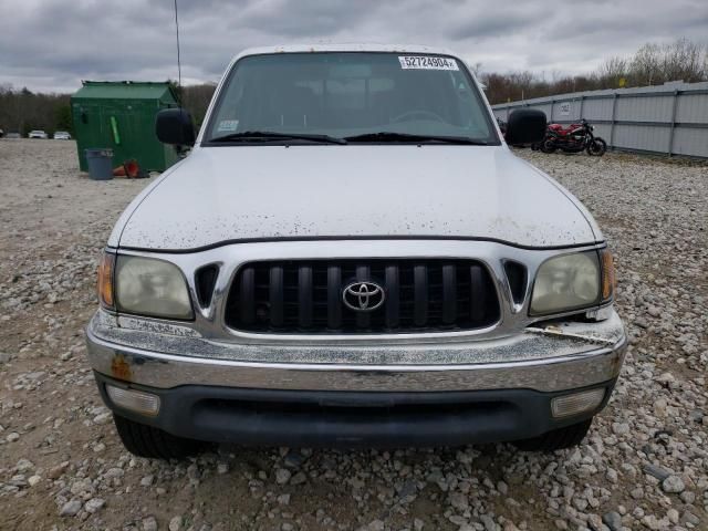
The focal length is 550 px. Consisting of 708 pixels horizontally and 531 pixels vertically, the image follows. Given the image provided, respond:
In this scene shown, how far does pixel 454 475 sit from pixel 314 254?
121 cm

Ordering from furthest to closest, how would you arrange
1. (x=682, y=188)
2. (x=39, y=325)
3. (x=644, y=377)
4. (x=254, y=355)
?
(x=682, y=188) → (x=39, y=325) → (x=644, y=377) → (x=254, y=355)

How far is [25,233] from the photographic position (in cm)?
712

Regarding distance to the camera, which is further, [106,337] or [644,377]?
[644,377]

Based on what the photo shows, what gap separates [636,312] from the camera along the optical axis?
4082 mm

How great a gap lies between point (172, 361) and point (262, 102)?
6.11ft

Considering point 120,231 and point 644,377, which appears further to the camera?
point 644,377

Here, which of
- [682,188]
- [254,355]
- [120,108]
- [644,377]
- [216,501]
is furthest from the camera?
[120,108]

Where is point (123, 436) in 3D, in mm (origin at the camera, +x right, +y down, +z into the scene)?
(-923, 684, 2201)

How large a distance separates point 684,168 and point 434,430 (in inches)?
581

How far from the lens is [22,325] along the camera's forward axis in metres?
3.97

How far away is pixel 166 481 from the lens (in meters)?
2.29

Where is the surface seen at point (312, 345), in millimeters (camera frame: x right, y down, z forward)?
(-133, 256, 1759)

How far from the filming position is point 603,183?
1165 centimetres

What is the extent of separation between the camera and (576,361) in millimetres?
1785

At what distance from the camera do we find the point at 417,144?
2824 millimetres

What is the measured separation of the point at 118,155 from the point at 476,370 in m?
13.5

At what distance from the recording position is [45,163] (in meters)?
17.6

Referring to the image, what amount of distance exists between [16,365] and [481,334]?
2.97 m

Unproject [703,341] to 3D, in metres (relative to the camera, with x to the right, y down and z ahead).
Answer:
(2.29, 0.50, 3.60)

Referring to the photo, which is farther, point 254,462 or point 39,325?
point 39,325

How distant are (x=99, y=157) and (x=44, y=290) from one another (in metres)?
8.96

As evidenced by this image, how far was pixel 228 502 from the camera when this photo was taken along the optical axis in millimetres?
2156
